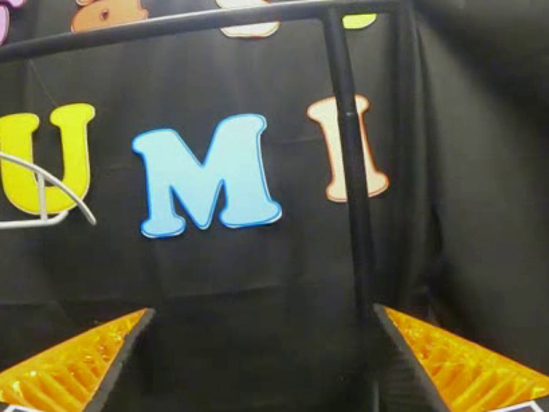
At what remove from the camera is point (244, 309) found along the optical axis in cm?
97.7

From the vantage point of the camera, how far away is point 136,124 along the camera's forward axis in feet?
3.268

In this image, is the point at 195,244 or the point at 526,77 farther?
the point at 195,244

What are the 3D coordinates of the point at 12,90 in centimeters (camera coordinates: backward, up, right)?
(-96.9, 32.5, -71.4)

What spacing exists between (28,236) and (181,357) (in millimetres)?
490

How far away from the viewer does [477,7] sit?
80.9 centimetres

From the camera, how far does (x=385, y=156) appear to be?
1.019 metres

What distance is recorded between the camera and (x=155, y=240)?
97.6cm

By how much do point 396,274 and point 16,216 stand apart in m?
0.961

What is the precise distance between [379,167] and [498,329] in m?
0.524

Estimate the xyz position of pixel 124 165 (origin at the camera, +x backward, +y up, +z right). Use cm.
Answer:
(-98.6, 10.1, -36.1)

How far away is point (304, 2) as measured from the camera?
29.8 cm

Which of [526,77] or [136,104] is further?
[136,104]

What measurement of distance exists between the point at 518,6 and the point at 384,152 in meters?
0.507

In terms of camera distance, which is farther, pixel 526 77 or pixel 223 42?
pixel 223 42

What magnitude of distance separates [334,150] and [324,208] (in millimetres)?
160

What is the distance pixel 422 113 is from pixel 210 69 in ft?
1.793

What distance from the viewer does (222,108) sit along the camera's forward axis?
1.016m

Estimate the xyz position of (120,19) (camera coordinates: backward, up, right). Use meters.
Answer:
(-1.005, 0.559, -0.423)

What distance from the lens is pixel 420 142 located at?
0.973 metres

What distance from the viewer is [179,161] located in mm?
996
